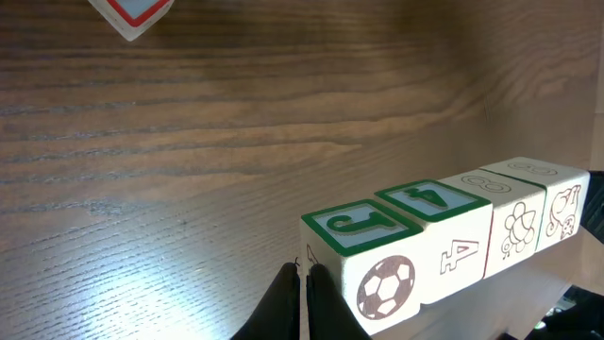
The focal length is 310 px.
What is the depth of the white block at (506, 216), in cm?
12.1
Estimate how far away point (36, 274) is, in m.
0.162
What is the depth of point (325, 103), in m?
0.250
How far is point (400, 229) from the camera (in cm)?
9.4
